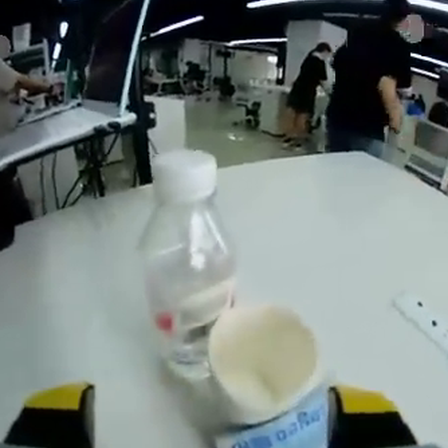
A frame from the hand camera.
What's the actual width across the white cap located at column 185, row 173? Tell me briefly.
30 millimeters

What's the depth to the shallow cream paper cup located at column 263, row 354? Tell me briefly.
Looks like 162 millimeters.

